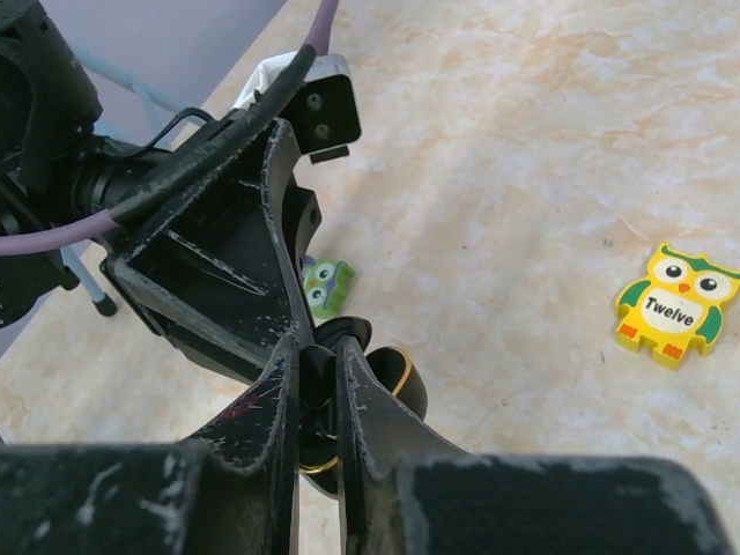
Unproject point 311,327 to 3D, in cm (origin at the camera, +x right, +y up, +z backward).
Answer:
(-2.0, -1.7, -17.2)

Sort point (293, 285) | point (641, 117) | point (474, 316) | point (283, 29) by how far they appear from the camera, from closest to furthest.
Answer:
point (293, 285) → point (474, 316) → point (641, 117) → point (283, 29)

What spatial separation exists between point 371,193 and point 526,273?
6.61 inches

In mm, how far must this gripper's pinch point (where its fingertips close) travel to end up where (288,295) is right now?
35

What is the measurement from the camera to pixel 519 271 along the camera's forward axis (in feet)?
1.23

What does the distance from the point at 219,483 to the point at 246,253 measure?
0.16 metres

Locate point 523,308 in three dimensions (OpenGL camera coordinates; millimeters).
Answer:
(108, -22, -361)

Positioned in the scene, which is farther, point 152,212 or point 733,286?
point 733,286

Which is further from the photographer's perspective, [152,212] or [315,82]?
[315,82]

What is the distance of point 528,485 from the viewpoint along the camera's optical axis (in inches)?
1.29

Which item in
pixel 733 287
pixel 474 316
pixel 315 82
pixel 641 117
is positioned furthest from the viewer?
pixel 641 117

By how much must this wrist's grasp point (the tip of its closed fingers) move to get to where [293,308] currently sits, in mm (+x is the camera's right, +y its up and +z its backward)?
(-13, 11, -24)

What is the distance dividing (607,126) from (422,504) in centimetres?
43.8

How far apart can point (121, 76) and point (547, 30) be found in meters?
0.40

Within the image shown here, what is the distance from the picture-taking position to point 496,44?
19.79 inches

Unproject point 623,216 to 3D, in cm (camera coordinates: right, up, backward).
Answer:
(17.9, 4.3, -36.5)

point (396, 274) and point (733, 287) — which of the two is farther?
point (396, 274)

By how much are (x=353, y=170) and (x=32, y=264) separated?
1.038 feet

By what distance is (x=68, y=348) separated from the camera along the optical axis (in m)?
0.54

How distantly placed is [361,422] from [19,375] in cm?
63.0

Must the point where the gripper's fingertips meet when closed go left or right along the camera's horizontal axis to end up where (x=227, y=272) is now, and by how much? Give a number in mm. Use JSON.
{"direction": "left", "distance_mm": 39}

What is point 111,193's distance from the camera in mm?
221

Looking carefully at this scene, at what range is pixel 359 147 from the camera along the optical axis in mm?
509

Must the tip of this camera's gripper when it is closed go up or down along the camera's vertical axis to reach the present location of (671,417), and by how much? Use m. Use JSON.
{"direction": "down", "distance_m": 0.059}

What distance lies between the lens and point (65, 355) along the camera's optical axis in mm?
538

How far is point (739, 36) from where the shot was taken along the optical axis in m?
0.40

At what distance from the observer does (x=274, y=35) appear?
688 mm
